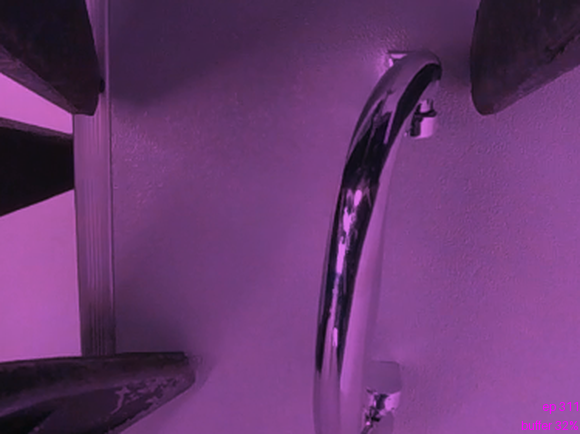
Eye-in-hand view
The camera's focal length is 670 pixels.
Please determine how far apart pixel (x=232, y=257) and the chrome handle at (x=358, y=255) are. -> about 0.047 m
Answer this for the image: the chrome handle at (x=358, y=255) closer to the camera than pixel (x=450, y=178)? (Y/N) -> Y
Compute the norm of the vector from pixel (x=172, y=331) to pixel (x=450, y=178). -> about 0.080 m
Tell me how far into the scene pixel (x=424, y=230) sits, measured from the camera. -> about 0.164 m
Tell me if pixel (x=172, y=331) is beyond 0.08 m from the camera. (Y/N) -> Y
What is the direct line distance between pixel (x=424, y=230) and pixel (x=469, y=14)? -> about 0.052 m
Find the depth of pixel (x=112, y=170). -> about 0.160 m
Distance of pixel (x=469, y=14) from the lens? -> about 0.147 m
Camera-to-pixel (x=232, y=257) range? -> about 0.167 m
